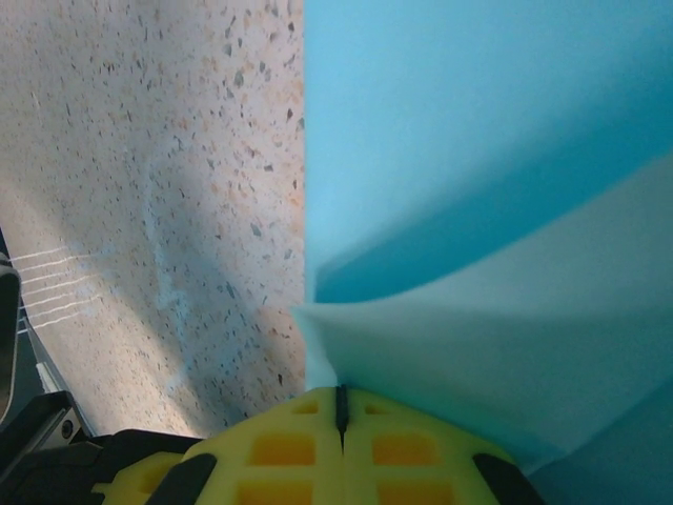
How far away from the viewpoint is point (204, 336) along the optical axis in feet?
0.473

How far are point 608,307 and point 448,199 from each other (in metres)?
0.026

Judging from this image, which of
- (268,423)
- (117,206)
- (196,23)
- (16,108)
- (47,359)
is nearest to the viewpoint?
(268,423)

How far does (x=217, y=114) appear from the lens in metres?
0.102

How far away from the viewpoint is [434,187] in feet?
0.212

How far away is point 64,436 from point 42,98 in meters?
0.175

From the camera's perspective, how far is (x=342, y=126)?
0.075 meters

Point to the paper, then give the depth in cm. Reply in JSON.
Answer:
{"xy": [473, 317], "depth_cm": 6.5}

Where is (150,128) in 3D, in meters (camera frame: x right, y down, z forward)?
(-0.060, -0.041, 0.131)

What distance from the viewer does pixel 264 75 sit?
0.086m

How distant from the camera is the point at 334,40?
0.071 m

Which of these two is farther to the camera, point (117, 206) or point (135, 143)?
point (117, 206)

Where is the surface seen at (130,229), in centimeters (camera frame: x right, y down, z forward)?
(-8.5, -1.1, 16.9)

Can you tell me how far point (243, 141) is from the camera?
0.319 feet

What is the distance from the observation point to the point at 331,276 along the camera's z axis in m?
0.087

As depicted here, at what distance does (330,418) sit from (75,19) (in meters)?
0.171

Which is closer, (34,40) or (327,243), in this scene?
(327,243)

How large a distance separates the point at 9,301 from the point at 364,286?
78mm
